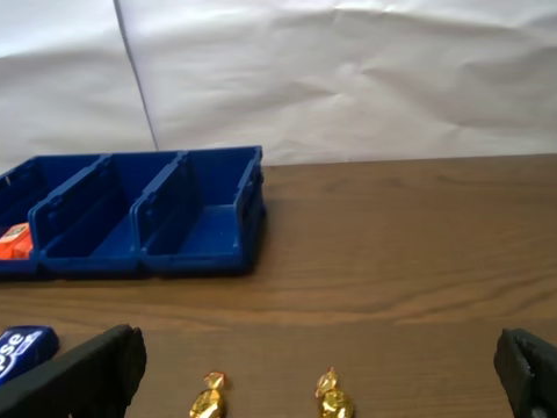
Prompt: How much lateral travel brings the tool tip in line with the blue three-compartment tray at (193, 185)? Round it.
Response: 16 cm left

Prompt: how far to strafe and how far to raise or lower to aim at the blue pack at (2, 357)
Round it.
Response: 23 cm left; 15 cm down

Prompt: Give the straight-line distance between the orange candy at (7, 242) and the tool tip. Round it.
Response: 44 cm

